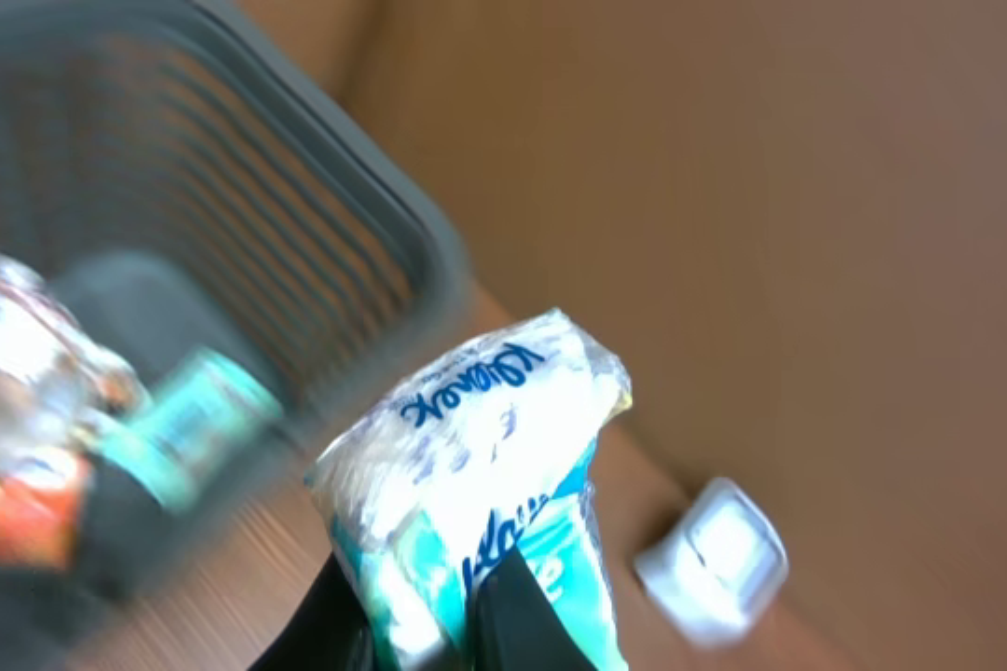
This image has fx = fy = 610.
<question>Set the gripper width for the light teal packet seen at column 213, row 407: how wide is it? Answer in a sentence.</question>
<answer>The real-world width of the light teal packet seen at column 213, row 407 is close to 7.5 cm.</answer>
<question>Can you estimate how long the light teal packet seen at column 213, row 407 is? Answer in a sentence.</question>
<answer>Taking its longest dimension, the light teal packet seen at column 213, row 407 measures about 12.0 cm.</answer>
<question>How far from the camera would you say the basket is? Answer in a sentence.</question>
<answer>The distance between the camera and the basket comes out to 41.0 cm.</answer>
